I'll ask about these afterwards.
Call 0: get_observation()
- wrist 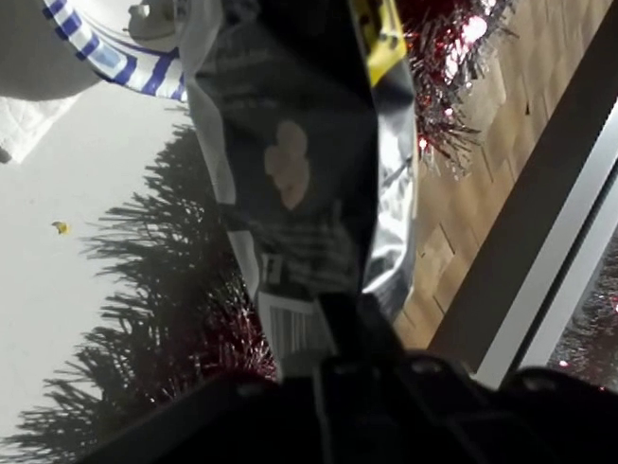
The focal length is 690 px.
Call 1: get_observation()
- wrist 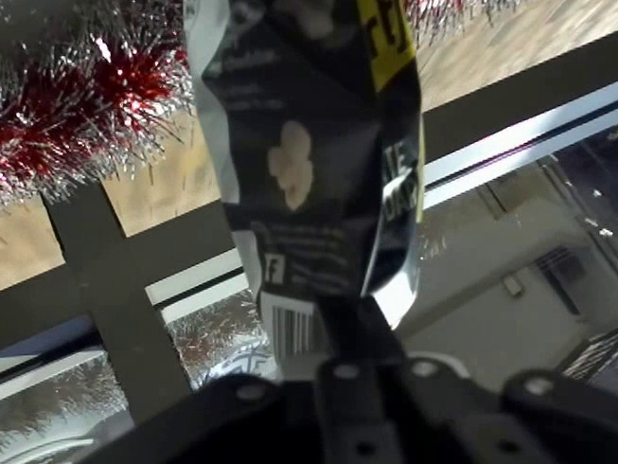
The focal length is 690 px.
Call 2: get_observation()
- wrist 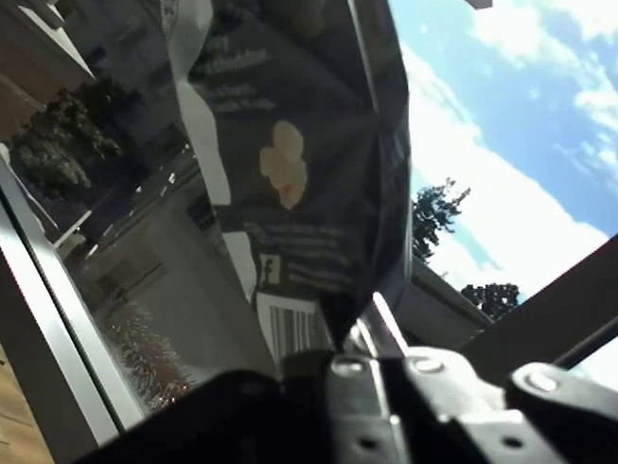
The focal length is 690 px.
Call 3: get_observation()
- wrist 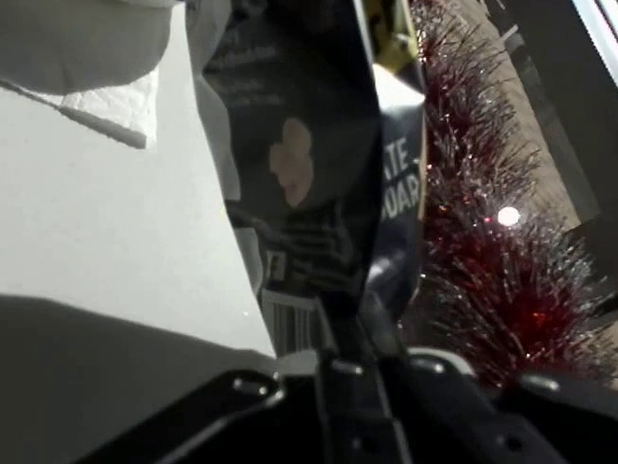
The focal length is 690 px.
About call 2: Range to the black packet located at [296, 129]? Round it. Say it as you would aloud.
Fifteen centimetres.
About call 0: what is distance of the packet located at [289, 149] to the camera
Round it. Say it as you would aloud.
Fifteen centimetres.
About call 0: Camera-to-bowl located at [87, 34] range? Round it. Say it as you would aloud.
Twenty-seven centimetres.
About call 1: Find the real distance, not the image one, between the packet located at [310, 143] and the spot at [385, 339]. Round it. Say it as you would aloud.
Four centimetres.
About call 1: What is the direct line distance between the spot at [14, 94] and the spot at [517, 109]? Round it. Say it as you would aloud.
Forty-six centimetres.
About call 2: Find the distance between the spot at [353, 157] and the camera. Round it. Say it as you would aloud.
Fourteen centimetres.
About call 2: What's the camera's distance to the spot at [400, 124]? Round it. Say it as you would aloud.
Fourteen centimetres.
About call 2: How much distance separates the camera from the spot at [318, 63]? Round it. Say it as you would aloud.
Fourteen centimetres.
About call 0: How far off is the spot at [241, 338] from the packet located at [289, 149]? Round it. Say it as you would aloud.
Twenty-five centimetres.
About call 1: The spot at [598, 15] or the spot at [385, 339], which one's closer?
The spot at [385, 339].
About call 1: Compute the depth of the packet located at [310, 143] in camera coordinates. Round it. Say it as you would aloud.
Fifteen centimetres.
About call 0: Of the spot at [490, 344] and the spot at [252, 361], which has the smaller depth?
The spot at [252, 361].
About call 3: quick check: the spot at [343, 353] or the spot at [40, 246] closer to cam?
The spot at [343, 353].
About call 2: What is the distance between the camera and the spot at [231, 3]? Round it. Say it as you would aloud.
Fourteen centimetres.
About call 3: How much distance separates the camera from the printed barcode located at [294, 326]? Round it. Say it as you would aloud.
Sixteen centimetres.
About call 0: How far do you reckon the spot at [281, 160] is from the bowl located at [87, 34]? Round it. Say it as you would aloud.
Fifteen centimetres.
